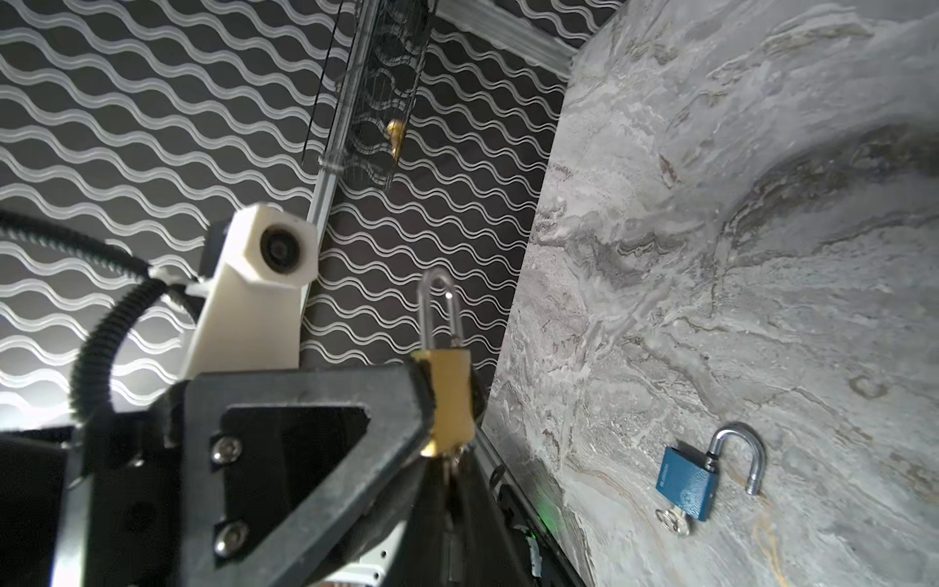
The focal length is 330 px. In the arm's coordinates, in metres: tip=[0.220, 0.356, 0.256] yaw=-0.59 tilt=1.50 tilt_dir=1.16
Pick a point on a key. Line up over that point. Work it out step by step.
Key: pixel (450, 465)
Where the gripper would land: (449, 472)
Gap right in the picture ≈ 0.012 m
Gap up in the picture ≈ -0.004 m
Picture right, in the arm's axes = (cos(yaw), sin(yaw)) = (cos(-0.59), sin(-0.59)) = (0.831, -0.556)
Picture up, in the arm's axes = (-sin(yaw), cos(yaw)) = (0.556, 0.831)
Move = gap right * picture right + gap up * picture up = 0.012 * (0.831, -0.556) + (-0.004) * (0.556, 0.831) = (0.008, -0.010) m
Goal = tip + move = (0.220, 0.356) + (0.008, -0.010) = (0.228, 0.346) m
Length of the move = sqrt(0.008^2 + (-0.010)^2) = 0.013 m
Already lined up (within 0.02 m)? 0.013 < 0.02, so yes
